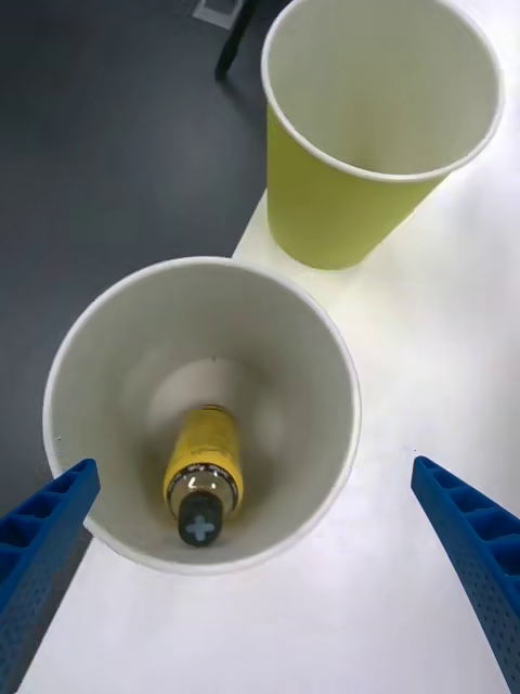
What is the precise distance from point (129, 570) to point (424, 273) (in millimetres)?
510

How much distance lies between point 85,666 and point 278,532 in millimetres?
322

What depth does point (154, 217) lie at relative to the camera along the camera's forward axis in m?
1.364

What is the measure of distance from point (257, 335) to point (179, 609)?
30.9 centimetres

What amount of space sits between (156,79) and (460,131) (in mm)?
1442

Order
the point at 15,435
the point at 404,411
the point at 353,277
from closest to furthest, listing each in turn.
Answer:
the point at 404,411 → the point at 353,277 → the point at 15,435

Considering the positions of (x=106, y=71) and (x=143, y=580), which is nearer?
(x=143, y=580)

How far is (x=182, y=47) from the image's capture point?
1.540m

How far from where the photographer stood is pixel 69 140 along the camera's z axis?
4.640 feet

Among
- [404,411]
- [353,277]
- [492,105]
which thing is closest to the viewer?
[492,105]

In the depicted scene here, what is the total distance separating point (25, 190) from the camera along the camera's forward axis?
4.463 ft

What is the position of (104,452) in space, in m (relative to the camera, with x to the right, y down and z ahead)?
(-0.122, 0.083, 0.338)

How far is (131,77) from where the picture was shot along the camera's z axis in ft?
4.892

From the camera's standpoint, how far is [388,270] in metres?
0.565

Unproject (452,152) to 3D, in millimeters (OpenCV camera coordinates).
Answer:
(184, -187, 401)

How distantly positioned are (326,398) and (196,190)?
1229mm

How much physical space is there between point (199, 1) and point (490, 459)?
6.165 ft

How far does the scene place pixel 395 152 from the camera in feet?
1.649

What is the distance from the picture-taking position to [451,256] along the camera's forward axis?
57.7 centimetres

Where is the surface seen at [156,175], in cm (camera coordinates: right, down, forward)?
(-33.6, -57.4, 140.1)

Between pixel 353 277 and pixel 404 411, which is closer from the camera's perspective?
pixel 404 411

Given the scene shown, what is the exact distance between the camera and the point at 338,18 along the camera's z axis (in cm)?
39.8

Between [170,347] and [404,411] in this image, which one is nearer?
[170,347]
